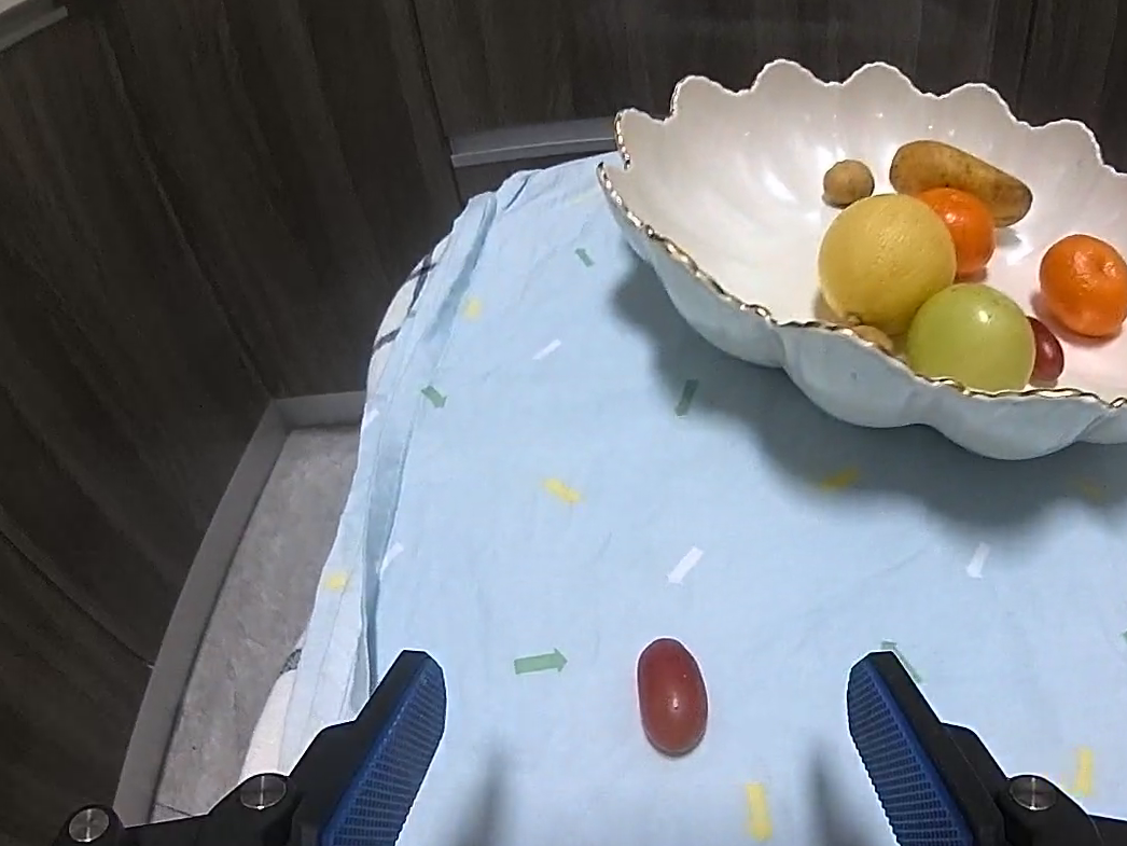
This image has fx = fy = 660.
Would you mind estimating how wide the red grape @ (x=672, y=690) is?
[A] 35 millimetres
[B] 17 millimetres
B
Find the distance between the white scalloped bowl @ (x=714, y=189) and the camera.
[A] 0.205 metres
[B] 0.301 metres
B
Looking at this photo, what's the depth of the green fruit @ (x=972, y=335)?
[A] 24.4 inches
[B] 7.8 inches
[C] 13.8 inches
B
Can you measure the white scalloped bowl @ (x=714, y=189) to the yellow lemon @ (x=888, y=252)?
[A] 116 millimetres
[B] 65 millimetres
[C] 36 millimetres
A
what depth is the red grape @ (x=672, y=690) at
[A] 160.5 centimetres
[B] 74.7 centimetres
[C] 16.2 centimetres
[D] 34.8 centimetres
C
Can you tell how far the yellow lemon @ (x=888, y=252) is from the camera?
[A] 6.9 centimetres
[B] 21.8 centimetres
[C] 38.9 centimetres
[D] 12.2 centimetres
B
